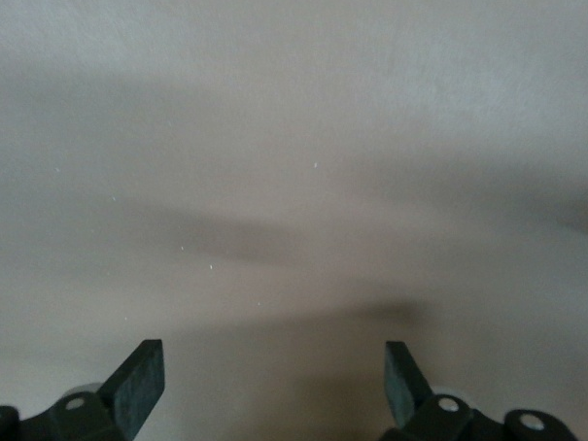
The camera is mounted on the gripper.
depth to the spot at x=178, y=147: 25.9 cm
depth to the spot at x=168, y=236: 27.9 cm
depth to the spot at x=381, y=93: 24.7 cm
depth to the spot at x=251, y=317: 30.0 cm
